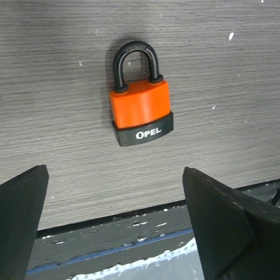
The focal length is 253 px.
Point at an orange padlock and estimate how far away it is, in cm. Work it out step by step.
Position in the image: (141, 111)
Opposite edges: (130, 41), (146, 141)
Size in the image = √((146 - 130)² + (141 - 41)²) = 101 px
Physical size ≈ 7.2 cm
Distance from the camera = focal length × physical size / size in the image = 253 × 7.2 / 101 = 18.0 cm
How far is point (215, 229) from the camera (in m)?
0.10
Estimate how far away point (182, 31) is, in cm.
17.4
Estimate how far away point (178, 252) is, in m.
0.38
